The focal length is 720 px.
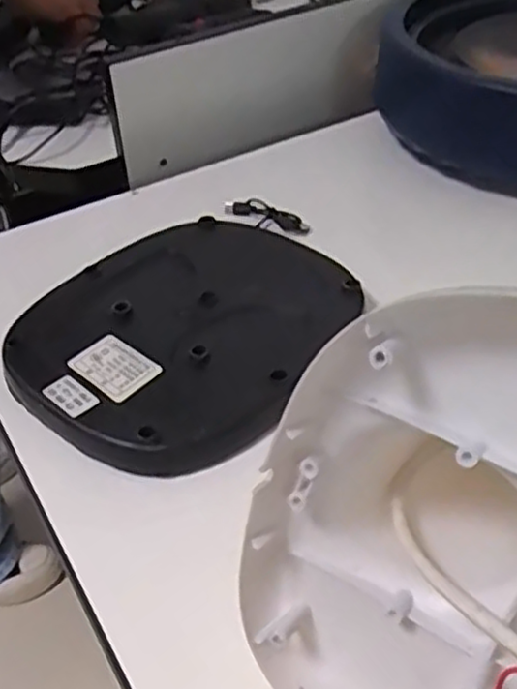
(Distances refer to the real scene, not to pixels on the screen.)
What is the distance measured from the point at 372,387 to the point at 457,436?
0.032 metres

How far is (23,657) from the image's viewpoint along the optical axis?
1256 millimetres

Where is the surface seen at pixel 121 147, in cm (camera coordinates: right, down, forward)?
(-12.4, -17.6, 65.8)

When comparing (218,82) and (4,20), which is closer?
(218,82)

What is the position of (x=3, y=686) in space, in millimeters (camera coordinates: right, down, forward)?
(-477, 640, 1265)

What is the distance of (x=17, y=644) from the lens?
1.253 metres

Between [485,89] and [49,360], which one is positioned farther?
[485,89]

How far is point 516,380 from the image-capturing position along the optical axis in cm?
22.5

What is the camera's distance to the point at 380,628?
276 mm

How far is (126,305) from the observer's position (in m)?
0.458

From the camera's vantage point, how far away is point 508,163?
586mm

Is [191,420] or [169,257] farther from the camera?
[169,257]

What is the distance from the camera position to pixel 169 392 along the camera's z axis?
1.318 feet

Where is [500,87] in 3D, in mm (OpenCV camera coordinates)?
(173, -183, 551)

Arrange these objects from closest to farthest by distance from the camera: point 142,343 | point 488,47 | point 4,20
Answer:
point 142,343 → point 488,47 → point 4,20

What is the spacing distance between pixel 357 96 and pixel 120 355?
0.472 m

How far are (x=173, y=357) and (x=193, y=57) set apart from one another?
1.080ft

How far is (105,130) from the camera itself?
72.6 cm

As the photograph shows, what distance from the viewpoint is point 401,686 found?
0.271 m

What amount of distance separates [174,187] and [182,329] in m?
0.220

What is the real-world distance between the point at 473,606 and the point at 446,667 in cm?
3.8

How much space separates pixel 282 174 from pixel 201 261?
0.676 feet

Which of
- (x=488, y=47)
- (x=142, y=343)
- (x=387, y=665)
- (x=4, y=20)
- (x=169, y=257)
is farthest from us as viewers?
(x=4, y=20)
